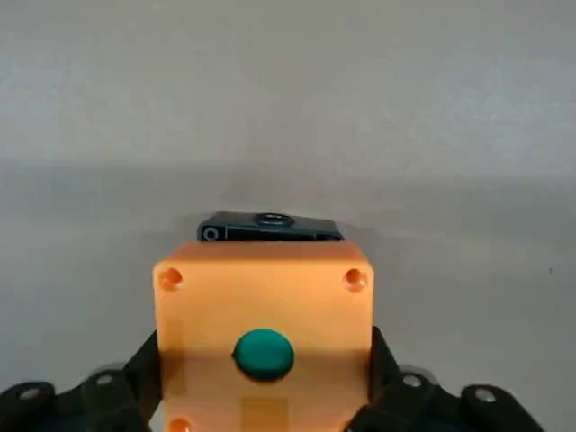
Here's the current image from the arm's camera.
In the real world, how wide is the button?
2.1 cm
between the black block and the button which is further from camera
The black block
